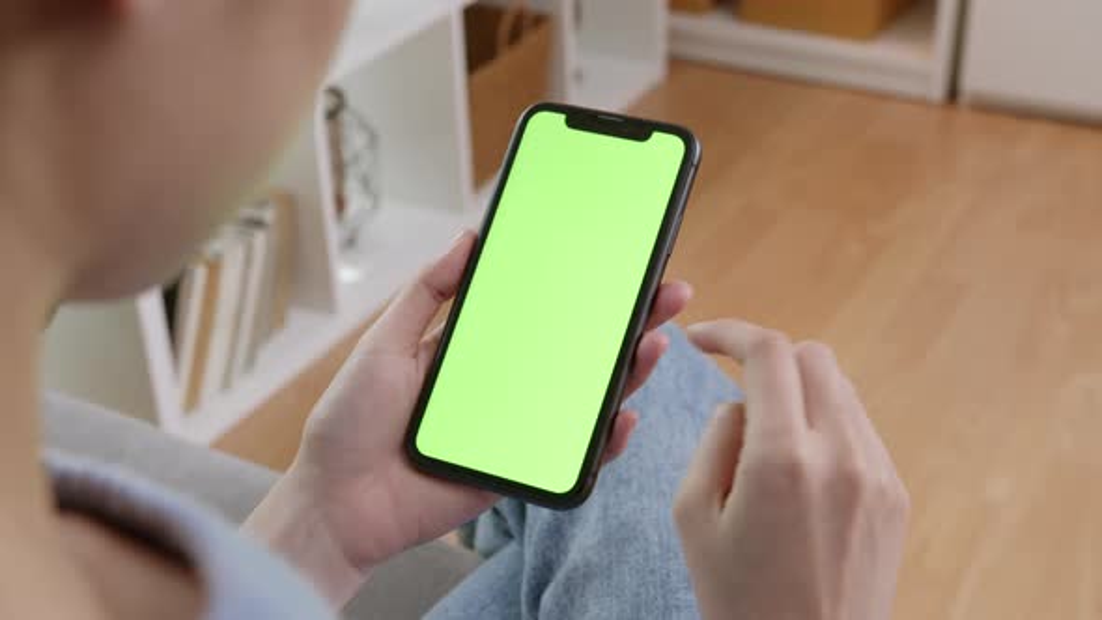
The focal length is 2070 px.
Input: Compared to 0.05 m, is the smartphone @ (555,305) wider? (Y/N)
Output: Y.
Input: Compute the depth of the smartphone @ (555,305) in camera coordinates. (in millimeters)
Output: Its depth is about 747 mm.
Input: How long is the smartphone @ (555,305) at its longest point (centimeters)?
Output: It's 14.2 cm long.
